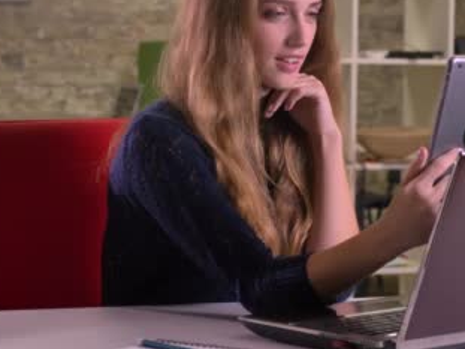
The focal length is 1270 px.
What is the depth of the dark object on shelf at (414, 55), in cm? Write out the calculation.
Edge pixels: (386, 54), (444, 55)
Real size ~ 23.3 cm
Apparent size = sqrt((444 - 386)**2 + (55 - 54)**2) = 58 px
Distance from the camera = focal length * real size / apparent size = 1270 * 23.3 / 58 = 510.2 cm
